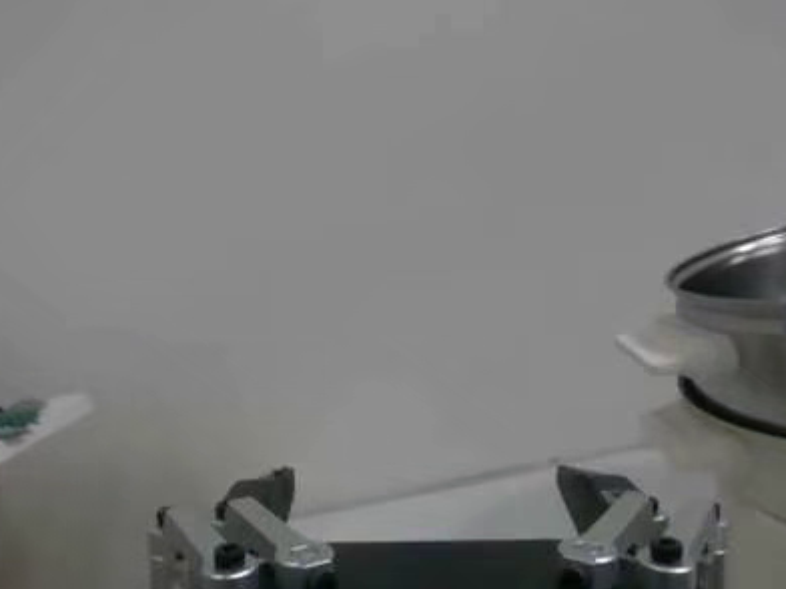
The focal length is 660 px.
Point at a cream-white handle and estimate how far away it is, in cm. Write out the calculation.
Location: (674, 347)
Edge pixels: (616, 339), (734, 351)
Size in the image = √((734 − 616)² + (351 − 339)²) = 119 px
Actual size ≈ 7.3 cm
Depth = focal length × actual size / size in the image = 660 × 7.3 / 119 = 40.5 cm
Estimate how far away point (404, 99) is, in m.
0.67
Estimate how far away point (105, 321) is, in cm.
74.3
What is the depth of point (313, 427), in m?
0.75
